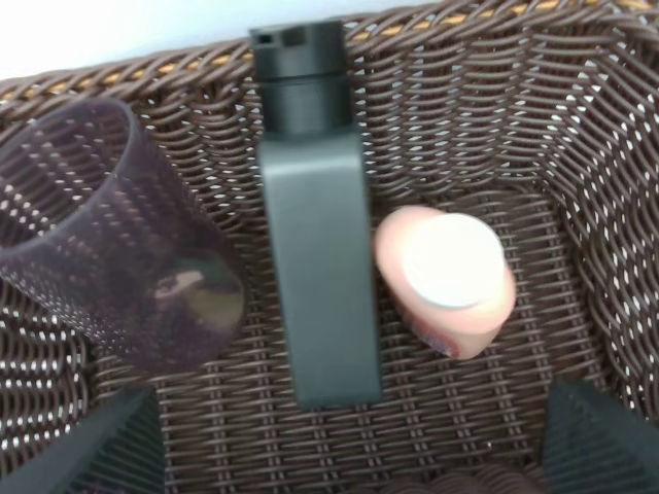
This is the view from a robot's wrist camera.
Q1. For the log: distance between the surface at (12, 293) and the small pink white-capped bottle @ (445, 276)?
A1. 17.8cm.

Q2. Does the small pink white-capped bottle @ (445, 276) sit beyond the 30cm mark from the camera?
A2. Nope.

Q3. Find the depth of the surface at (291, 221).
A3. 20.1cm.

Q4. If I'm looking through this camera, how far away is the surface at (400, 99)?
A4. 25.6cm.

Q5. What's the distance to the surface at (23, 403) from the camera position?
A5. 24.6cm.

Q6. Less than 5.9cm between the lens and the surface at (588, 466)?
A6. Nope.

